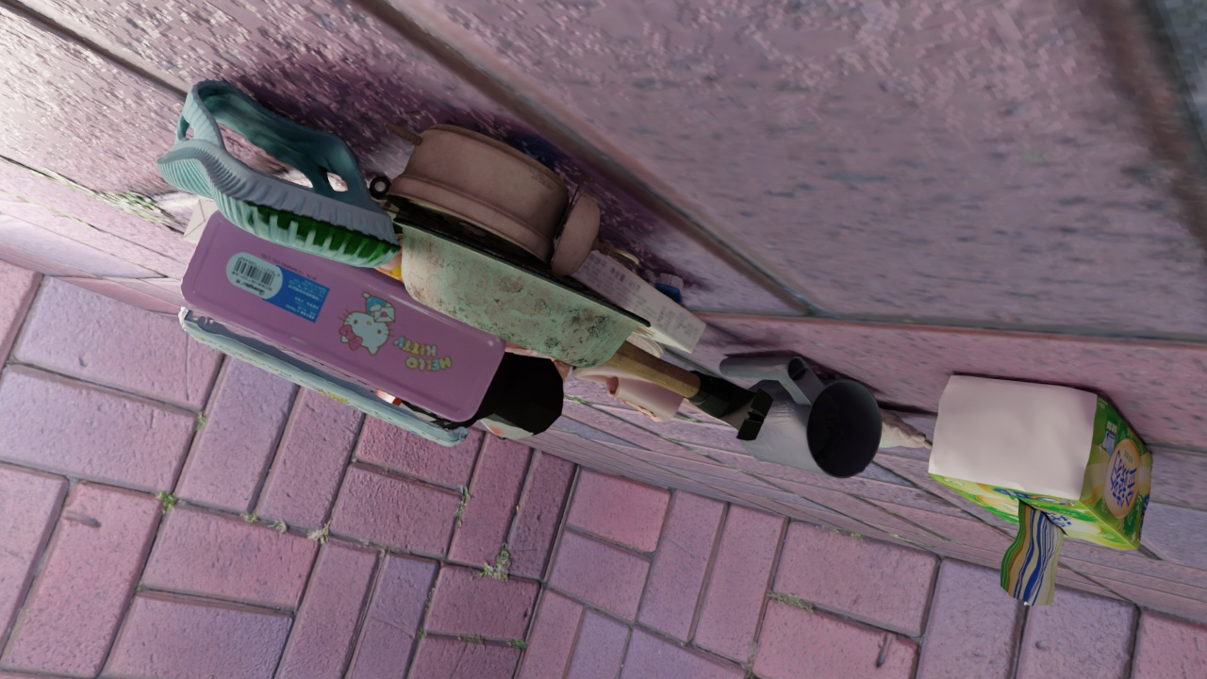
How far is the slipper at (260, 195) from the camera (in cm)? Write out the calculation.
Opposite edges: (175, 136), (400, 247)
Actual size across the line of sight ≈ 14.5 cm
Size in pixels = sqrt((400 - 175)^2 + (247 - 136)^2) = 251 px
Focal length ≈ 870 px
Depth = focal length * actual size / size in pixels = 870 * 14.5 / 251 = 50.3 cm
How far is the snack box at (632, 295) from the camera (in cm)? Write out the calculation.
Opposite edges: (581, 265), (696, 345)
Actual size across the line of sight ≈ 9.4 cm
Size in pixels = sqrt((696 - 581)^2 + (345 - 265)^2) = 140 px
Depth = focal length * actual size / size in pixels = 870 * 9.4 / 140 = 58.4 cm
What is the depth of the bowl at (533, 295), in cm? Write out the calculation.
Opposite edges: (403, 233), (645, 326)
Actual size across the line of sight ≈ 14.9 cm
Size in pixels = sqrt((645 - 403)^2 + (326 - 233)^2) = 259 px
Depth = focal length * actual size / size in pixels = 870 * 14.9 / 259 = 50.1 cm
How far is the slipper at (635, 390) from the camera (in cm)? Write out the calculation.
Opposite edges: (578, 369), (671, 419)
Actual size across the line of sight ≈ 11.7 cm
Size in pixels = sqrt((671 - 578)^2 + (419 - 369)^2) = 106 px
Depth = focal length * actual size / size in pixels = 870 * 11.7 / 106 = 96.0 cm
